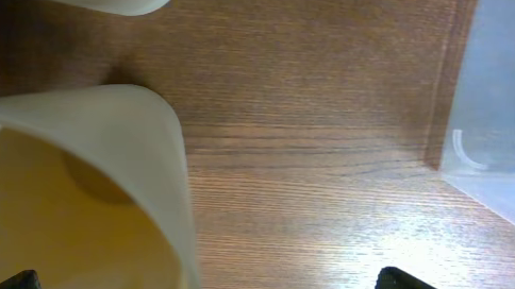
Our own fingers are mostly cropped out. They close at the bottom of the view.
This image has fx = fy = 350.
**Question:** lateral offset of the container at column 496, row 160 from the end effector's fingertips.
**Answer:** Approximately 20.1cm to the right.

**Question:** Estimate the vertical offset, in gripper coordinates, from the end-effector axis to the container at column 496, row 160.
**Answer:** The gripper should go 3.2cm down.

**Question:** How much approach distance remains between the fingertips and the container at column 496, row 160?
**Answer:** Looks like 14.9cm.

